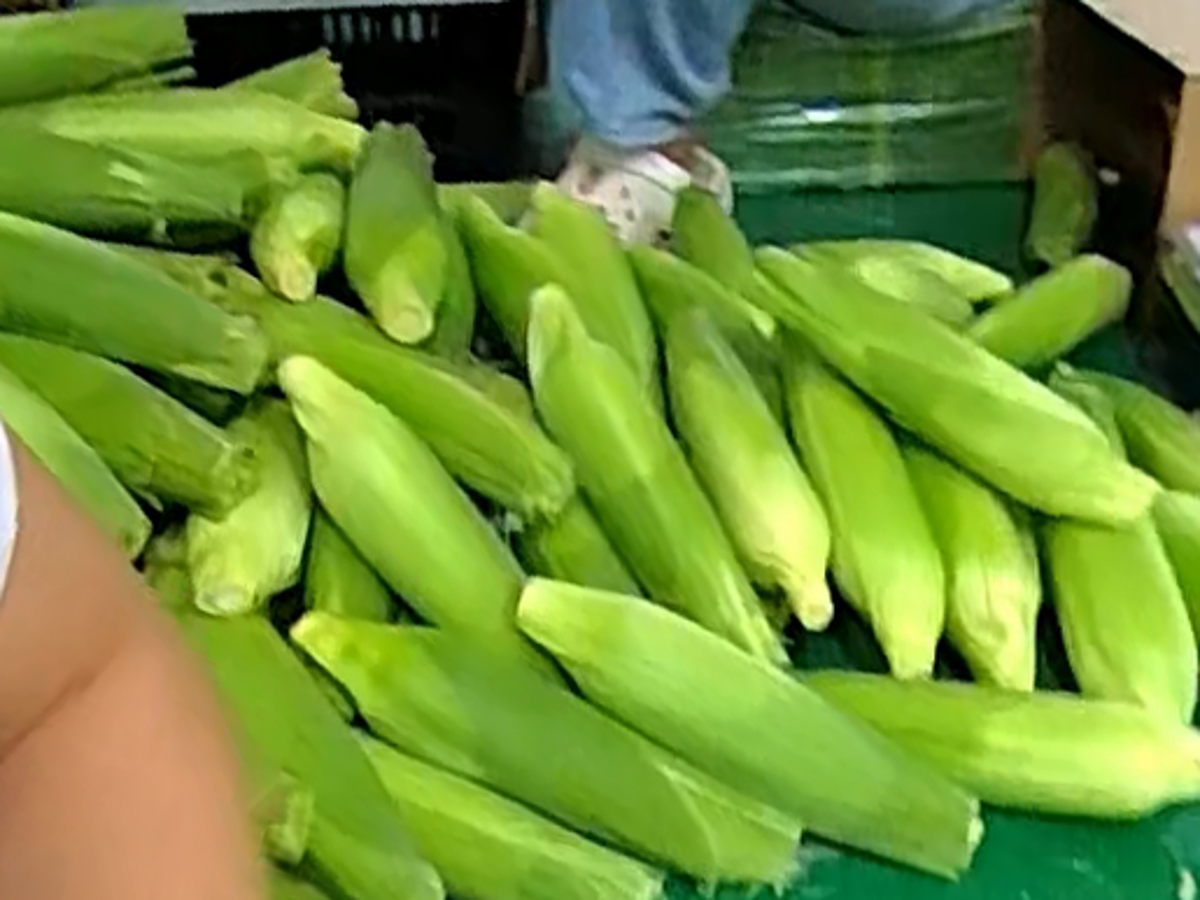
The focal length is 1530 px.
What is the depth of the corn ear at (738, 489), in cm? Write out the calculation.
Opposite edges: (672, 317), (829, 625)
Actual size ≈ 18.7 cm
Apparent size = √((829 − 672)² + (625 − 317)²) = 346 px
Depth = focal length × actual size / apparent size = 1530 × 18.7 / 346 = 82.7 cm
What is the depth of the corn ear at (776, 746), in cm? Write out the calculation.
Opposite edges: (520, 593), (973, 852)
Actual size ≈ 24.0 cm
Apparent size = √((973 − 520)² + (852 − 593)²) = 522 px
Depth = focal length × actual size / apparent size = 1530 × 24.0 / 522 = 70.3 cm
